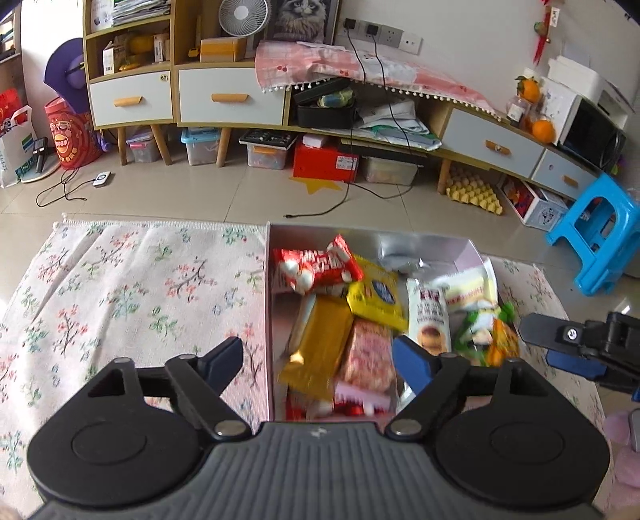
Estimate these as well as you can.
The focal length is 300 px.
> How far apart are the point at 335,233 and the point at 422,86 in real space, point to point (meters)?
Straight line: 0.80m.
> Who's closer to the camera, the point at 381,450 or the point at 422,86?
The point at 381,450 is in front.
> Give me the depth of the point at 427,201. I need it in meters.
About 1.06m from the camera.
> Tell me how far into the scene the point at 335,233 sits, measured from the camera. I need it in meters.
0.31m or so.
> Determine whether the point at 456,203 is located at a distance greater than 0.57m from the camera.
yep
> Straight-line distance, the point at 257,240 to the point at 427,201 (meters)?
Close to 0.91m.
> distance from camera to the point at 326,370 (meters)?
The point at 326,370 sits about 0.20m away.
